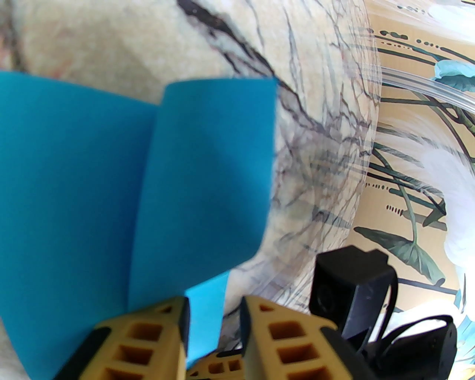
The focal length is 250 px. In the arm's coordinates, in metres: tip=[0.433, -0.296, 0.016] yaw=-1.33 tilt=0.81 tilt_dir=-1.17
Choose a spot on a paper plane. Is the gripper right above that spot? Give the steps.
Paper plane: at (73, 186)
Spot straight below the gripper: (194, 292)
Offset right in the image: about -0.037 m
Offset up in the image: about 0.058 m
Image right, in the arm's axes = (cos(yaw), sin(yaw)) = (cos(-1.33), sin(-1.33)) = (0.238, -0.971)
Image up, in the arm's axes = (-sin(yaw), cos(yaw)) = (0.971, 0.238)
Move = offset right * image right + offset up * image up = -0.037 * (0.238, -0.971) + 0.058 * (0.971, 0.238) = (0.048, 0.050) m
Target = tip + move = (0.433, -0.296) + (0.048, 0.050) = (0.481, -0.246) m
Length of the move = sqrt(0.048^2 + 0.050^2) = 0.069 m
Lined up (within 0.02 m)? 0.069 >= 0.02, so no
